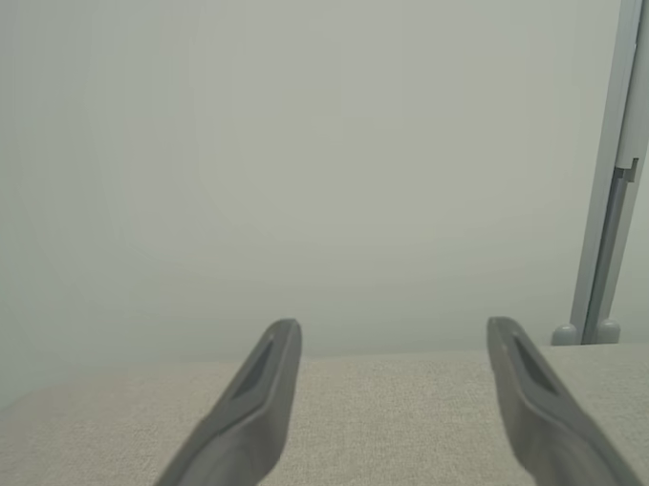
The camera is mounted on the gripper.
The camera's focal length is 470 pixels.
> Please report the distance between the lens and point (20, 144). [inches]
26.2 in
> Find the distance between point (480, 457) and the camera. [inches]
11.1 in
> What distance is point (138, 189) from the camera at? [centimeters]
67.7 cm
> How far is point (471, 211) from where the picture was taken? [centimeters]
66.2 cm
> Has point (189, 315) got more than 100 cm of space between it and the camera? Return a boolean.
False
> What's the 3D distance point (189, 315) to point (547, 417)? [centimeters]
70.8 cm
